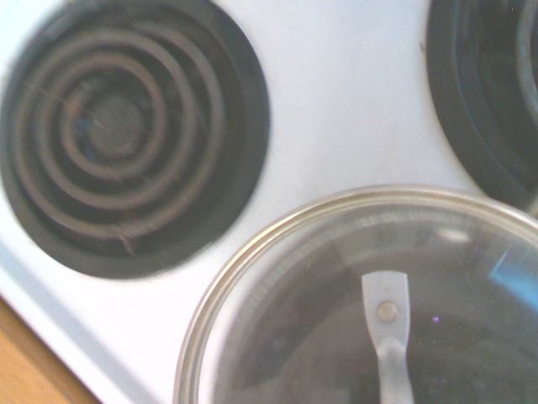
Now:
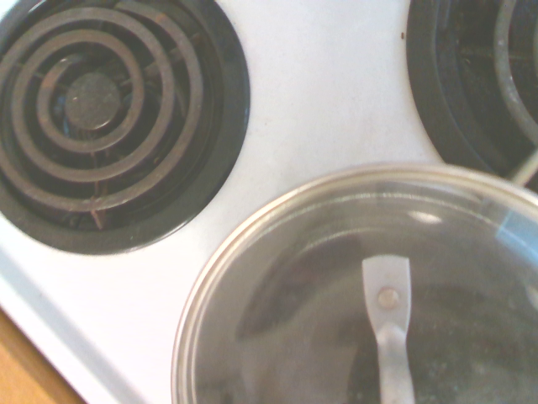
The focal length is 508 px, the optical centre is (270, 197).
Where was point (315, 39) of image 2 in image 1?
[333, 53]
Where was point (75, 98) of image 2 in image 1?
[97, 123]
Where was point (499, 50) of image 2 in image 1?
[522, 58]
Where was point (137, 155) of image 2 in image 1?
[161, 178]
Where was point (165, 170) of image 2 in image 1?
[189, 192]
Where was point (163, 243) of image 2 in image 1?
[191, 263]
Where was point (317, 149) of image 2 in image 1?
[339, 165]
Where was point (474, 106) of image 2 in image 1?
[498, 117]
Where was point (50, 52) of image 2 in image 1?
[70, 78]
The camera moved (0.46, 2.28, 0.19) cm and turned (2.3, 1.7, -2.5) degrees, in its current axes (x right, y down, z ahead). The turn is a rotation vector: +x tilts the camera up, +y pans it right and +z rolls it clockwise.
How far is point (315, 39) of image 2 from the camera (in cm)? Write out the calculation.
Match in image 1: (333, 53)
Lens distortion: small
Without the rotation = (333, 53) rotated by (-2.3, -1.7, 2.5) degrees = (323, 78)
Parallax in y = 78 - 39 = 39 px
Pixels from centre = 78 - 197 = -119 px
Depth = (focal length * move down - pixels from centre * move ahead) / parallax = (508 * 2.28 - (-119) * 0.19) / 39 = (1158.24 - (-22.61)) / 39 = 1180.85 / 39 = 30.3 cm
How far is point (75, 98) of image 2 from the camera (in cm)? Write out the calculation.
Match in image 1: (97, 123)
Lens distortion: small
Without the rotation = (97, 123) rotated by (-2.3, -1.7, 2.5) degrees = (84, 135)
Parallax in y = 135 - 98 = 37 px
Pixels from centre = 135 - 197 = -62 px
Depth = (focal length * move down - pixels from centre * move ahead) / parallax = (508 * 2.28 - (-62) * 0.19) / 37 = (1158.24 - (-11.78)) / 37 = 1170.02 / 37 = 31.6 cm
